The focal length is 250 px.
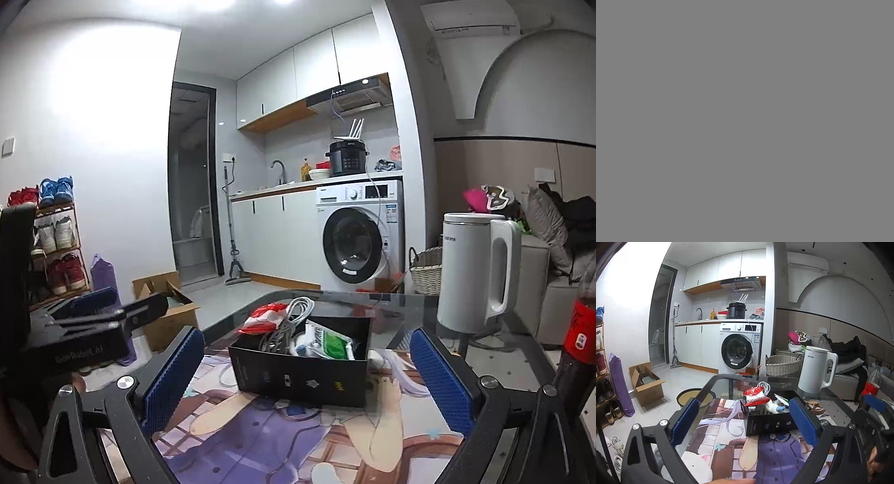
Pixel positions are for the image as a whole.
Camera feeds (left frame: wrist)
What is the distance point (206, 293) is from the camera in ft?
7.116

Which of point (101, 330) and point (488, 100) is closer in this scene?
point (101, 330)

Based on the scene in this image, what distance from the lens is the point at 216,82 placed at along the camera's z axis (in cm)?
234.1

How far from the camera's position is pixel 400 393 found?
26.0 cm

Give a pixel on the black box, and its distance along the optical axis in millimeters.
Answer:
(300,379), 266 millimeters

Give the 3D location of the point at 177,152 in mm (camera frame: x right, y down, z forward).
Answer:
(-1212, -908, 2211)

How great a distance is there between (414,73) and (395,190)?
90.0cm

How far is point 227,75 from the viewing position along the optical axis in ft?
7.803

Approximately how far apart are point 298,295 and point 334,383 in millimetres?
502

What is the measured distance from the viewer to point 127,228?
131.2 centimetres

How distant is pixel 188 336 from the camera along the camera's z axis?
0.317 feet

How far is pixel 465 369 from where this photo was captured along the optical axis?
69 millimetres

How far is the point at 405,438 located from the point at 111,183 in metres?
1.740

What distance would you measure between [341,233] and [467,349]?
1351 millimetres

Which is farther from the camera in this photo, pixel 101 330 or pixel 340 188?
pixel 340 188

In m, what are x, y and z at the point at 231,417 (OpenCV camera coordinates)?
(-0.084, 0.211, 0.243)

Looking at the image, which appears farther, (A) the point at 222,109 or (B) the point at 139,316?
(A) the point at 222,109

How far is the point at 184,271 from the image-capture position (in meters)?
2.361
